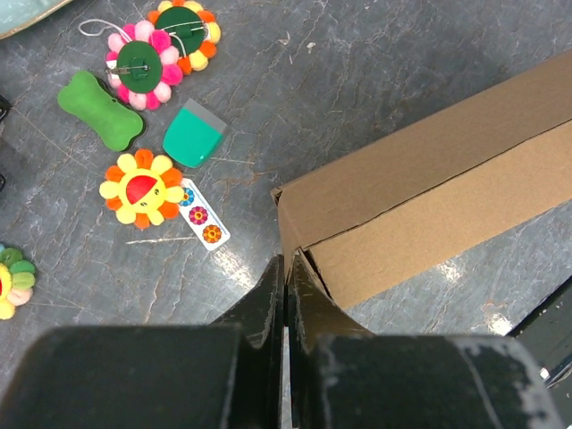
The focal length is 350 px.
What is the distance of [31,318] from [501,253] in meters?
0.467

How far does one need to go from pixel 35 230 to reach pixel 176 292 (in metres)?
0.143

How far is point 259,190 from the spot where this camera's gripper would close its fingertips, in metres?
0.192

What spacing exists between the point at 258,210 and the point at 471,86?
24.0 centimetres

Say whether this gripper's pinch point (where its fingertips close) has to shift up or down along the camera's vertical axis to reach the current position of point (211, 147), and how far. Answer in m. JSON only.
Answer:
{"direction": "up", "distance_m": 0.079}

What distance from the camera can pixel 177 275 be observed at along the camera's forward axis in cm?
33.6

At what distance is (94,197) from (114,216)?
25 mm

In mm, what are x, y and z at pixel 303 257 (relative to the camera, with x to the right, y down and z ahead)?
(5, 16, 136)

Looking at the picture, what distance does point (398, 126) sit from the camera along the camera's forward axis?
0.338 meters

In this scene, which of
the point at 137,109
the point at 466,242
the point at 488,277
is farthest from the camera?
the point at 488,277

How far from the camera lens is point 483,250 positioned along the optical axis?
0.353m

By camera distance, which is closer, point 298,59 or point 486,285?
point 298,59

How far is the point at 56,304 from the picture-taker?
1.084 feet

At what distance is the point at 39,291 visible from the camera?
0.329m

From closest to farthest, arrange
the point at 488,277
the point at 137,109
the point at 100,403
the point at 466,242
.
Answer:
the point at 100,403, the point at 466,242, the point at 137,109, the point at 488,277

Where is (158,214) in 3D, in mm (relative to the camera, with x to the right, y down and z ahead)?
(-121, -1, 319)

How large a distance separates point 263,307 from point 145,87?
28.1cm

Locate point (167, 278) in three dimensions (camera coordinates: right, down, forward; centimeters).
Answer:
(-11.8, 6.0, 33.5)

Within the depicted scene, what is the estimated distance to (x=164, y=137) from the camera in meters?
0.306

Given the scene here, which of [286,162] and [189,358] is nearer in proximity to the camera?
[189,358]

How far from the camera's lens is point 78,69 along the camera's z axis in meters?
0.315

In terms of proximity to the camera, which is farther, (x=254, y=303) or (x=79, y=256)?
(x=79, y=256)

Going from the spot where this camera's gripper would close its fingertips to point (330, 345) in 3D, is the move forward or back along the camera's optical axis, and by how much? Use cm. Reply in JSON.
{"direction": "back", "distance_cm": 11.7}

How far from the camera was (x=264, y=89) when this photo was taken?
1.075 feet

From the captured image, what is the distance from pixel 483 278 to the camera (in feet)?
1.166

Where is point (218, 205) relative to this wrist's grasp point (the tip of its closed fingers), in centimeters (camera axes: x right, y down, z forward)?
(-6.7, -2.9, 18.4)

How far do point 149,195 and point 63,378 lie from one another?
0.299 meters
